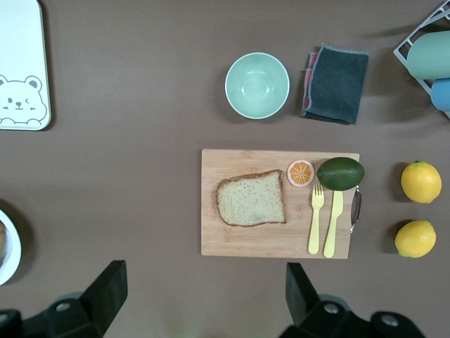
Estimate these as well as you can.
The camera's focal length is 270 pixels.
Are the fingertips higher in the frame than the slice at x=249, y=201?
No

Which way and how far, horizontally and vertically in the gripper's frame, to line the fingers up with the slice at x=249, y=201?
2.4 in to the right, 2.0 in down

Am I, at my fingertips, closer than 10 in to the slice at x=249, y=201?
No

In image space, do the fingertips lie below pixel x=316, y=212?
Yes

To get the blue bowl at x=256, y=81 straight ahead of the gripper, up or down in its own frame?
Up

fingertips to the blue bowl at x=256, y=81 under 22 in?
Yes

